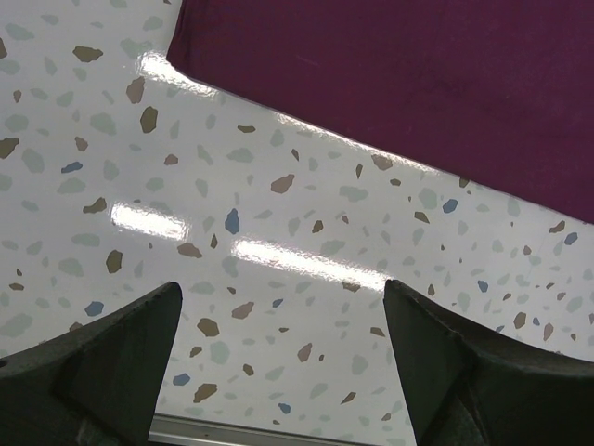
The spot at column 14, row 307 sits 293 mm from the camera.
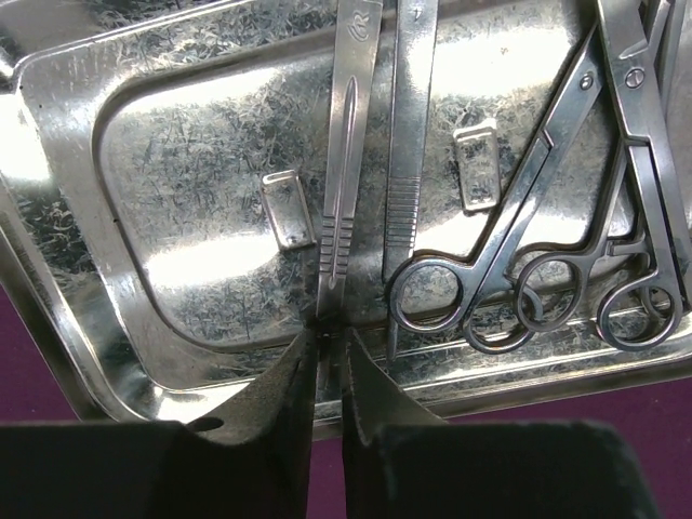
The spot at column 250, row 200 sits 132 mm from the camera.
